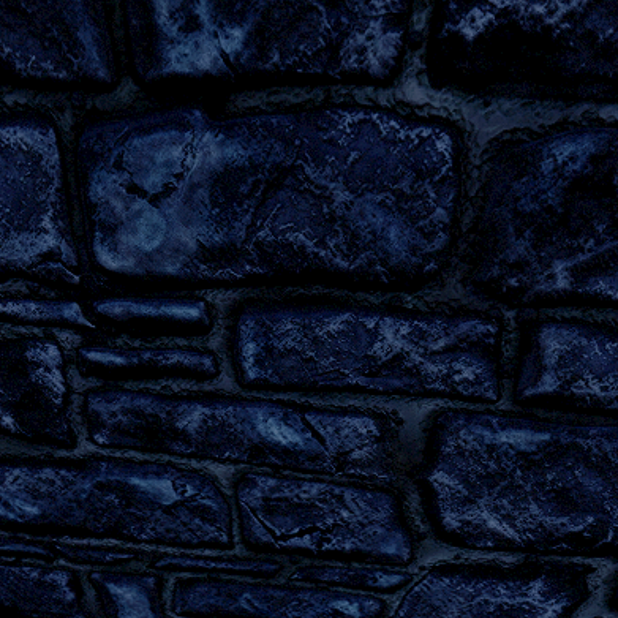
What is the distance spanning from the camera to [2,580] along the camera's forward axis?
288cm

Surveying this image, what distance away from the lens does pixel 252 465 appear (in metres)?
2.17

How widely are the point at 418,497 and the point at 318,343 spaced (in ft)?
2.89

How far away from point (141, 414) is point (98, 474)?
1.52 feet

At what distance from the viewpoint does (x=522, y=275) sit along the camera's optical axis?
1.55 metres

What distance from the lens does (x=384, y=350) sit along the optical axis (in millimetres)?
1761

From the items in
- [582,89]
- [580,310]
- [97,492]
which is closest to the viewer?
[582,89]

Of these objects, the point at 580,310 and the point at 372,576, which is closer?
the point at 580,310

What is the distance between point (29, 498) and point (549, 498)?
2.26 meters

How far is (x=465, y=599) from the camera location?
2623mm

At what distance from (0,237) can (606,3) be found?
1.82 meters

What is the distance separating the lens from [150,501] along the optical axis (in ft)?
7.76

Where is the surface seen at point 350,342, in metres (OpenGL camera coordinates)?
(0.14, -0.10, -1.75)

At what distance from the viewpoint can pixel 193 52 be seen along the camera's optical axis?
123 cm

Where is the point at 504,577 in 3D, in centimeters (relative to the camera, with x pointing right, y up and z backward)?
(88, -119, -249)

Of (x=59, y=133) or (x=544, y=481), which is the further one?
(x=544, y=481)

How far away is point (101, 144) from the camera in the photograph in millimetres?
1389

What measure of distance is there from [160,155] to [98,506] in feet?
5.76

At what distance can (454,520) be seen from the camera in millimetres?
2276

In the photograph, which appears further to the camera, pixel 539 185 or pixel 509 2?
pixel 539 185

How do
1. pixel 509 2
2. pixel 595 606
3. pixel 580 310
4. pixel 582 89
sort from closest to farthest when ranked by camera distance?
pixel 509 2 < pixel 582 89 < pixel 580 310 < pixel 595 606

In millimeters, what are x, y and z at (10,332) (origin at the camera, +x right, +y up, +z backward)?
(-1085, -77, -1837)

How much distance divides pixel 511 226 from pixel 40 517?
2450mm
